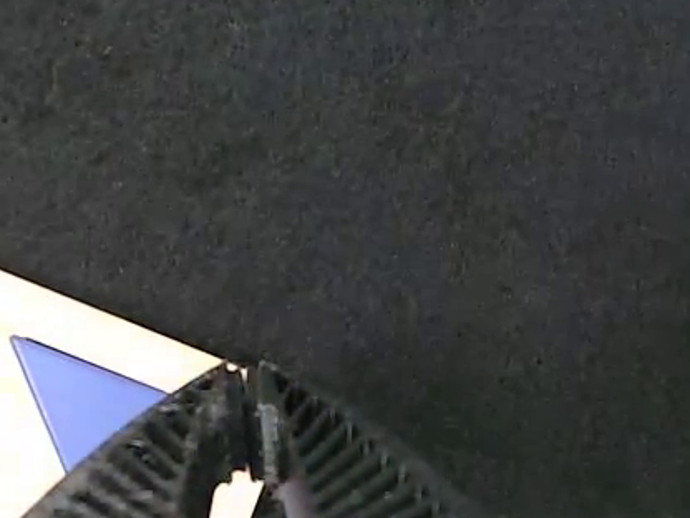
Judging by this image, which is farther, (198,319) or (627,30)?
(627,30)

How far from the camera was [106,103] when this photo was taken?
168 millimetres

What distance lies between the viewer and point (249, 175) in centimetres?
17.2

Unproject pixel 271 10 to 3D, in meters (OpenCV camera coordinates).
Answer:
(-0.017, -0.058, 0.179)

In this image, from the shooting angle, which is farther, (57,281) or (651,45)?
(651,45)

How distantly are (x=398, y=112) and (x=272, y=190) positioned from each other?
3.6 cm

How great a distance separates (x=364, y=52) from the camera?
0.595ft

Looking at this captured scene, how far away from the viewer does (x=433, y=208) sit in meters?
0.18

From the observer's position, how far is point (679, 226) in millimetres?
189

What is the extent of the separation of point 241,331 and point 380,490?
0.07 meters

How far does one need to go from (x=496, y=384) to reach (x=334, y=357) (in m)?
0.04

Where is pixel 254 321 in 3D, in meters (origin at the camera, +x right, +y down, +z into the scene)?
(-0.020, 0.014, 0.167)

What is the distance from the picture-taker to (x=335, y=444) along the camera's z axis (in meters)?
0.11

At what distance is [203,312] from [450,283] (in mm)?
57

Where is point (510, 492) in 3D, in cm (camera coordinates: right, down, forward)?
(3.7, 5.3, 17.1)

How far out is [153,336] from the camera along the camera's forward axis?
0.15 meters

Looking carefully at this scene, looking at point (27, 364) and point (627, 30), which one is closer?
point (27, 364)

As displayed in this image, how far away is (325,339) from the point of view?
169 millimetres

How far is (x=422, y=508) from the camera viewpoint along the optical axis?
0.315 ft

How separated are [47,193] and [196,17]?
53 mm

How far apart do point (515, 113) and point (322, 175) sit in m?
0.05
